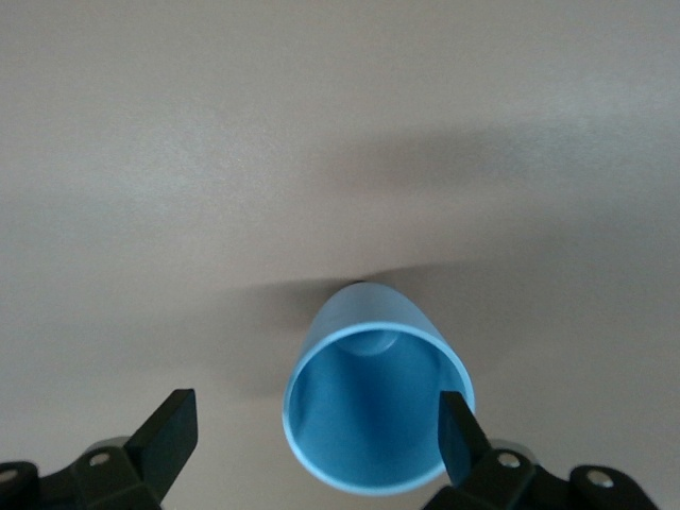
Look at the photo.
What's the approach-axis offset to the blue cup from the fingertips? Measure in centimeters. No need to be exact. 9
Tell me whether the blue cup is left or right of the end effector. right
